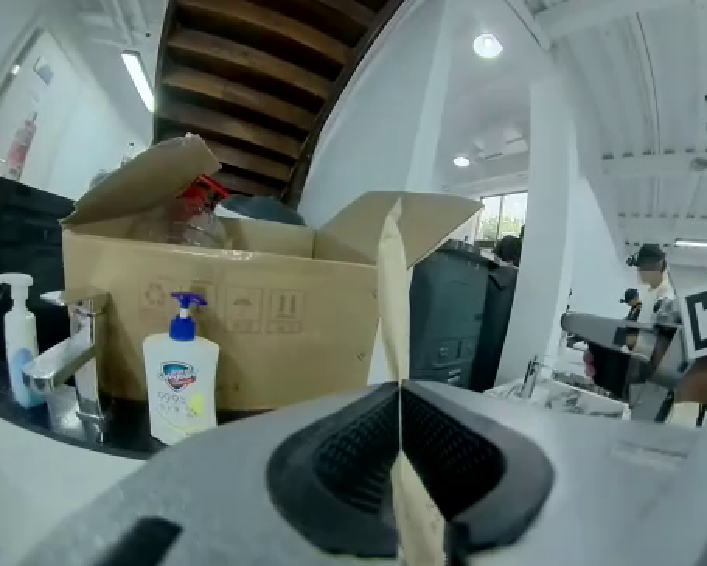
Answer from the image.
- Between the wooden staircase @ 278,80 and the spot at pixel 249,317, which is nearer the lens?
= spot at pixel 249,317
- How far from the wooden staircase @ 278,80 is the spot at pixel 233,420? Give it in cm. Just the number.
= 180.5
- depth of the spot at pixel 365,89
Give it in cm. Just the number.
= 124.3
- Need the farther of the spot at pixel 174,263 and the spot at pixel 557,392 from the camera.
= spot at pixel 557,392
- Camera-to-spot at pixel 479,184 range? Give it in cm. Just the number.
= 561.0
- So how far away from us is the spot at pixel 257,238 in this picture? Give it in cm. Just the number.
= 80.5
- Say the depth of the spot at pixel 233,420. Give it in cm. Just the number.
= 33.4
